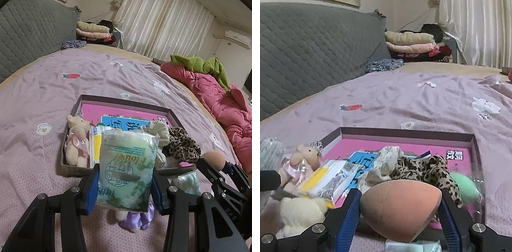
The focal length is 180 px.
depth to the spot at pixel 363,21 - 54.9 in
estimated 3D distance, the green sponge at pixel 464,185 to the grey quilted headboard at pixel 271,52 - 34.3 in
estimated depth of the grey quilted headboard at pixel 271,52 - 25.9 in
the orange makeup sponge at pixel 399,210 or the green sponge at pixel 464,185 farther away - the green sponge
the spot at pixel 402,26 → the orange makeup sponge at pixel 399,210 length - 111.8 in
